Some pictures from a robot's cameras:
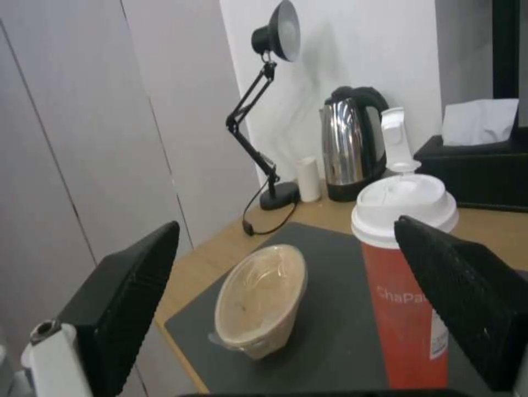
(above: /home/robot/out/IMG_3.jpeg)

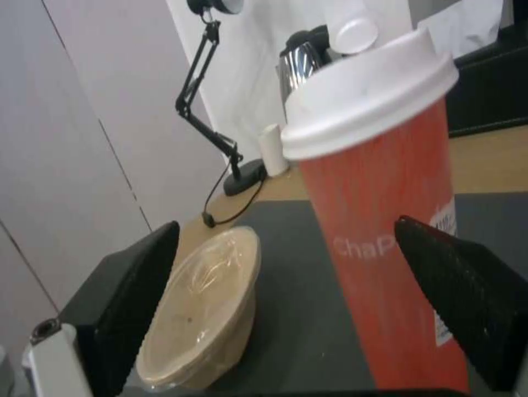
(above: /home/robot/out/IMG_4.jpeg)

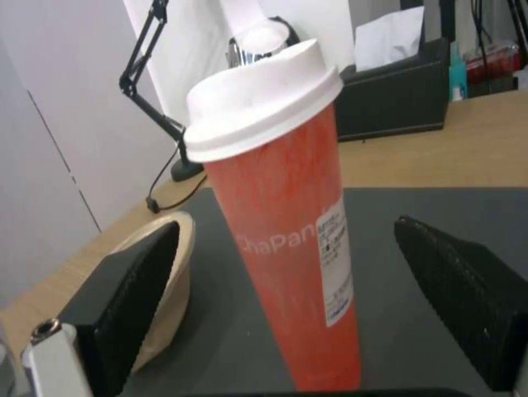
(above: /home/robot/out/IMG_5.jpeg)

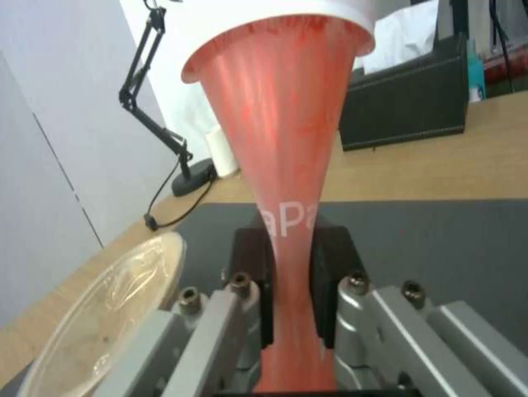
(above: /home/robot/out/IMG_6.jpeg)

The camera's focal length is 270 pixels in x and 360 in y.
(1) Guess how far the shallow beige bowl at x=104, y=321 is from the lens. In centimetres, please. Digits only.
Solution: 32.8
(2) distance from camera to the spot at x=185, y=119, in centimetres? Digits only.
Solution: 106.0
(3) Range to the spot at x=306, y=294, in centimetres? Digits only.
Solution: 11.1
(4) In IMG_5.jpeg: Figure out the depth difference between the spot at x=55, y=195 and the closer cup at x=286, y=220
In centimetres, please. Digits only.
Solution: 87.4
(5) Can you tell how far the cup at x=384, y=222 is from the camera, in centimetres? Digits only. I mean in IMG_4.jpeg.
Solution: 12.9
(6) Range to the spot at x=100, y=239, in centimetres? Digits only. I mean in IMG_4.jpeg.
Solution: 107.9
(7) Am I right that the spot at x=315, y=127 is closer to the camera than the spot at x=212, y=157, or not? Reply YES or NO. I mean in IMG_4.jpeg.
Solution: YES
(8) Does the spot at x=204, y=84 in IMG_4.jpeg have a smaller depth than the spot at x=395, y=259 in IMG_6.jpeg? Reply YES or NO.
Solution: NO
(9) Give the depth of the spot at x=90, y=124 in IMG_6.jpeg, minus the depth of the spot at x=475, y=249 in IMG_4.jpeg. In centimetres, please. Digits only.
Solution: 93.4
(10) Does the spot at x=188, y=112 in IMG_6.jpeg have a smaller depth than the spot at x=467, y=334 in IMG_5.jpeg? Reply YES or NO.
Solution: NO
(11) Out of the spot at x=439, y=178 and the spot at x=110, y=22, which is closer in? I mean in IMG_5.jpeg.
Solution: spot at x=439, y=178
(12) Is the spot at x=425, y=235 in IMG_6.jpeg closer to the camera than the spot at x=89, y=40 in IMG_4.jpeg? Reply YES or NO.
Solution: YES
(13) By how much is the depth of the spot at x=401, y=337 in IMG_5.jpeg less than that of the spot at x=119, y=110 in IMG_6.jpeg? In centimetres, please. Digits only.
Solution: 84.4
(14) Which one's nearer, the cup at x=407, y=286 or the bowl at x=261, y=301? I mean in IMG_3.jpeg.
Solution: cup
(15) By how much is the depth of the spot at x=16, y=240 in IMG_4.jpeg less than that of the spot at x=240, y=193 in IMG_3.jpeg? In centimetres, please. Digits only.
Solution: 43.6
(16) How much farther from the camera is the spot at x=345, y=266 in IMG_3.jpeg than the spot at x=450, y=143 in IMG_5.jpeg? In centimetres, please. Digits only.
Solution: 11.8
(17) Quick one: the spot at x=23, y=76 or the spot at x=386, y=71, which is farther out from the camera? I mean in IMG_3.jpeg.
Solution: spot at x=23, y=76
